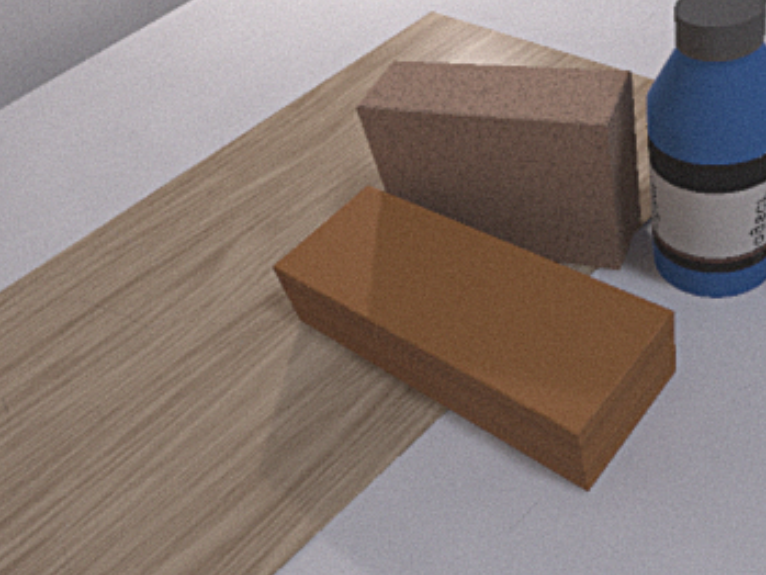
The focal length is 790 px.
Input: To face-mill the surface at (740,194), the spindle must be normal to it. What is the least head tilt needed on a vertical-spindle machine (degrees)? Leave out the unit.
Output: 90
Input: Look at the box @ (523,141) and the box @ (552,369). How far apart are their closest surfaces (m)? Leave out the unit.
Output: 0.004
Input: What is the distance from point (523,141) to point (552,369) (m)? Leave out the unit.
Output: 0.097
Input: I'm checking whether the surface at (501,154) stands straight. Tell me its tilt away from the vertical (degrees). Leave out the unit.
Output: 0
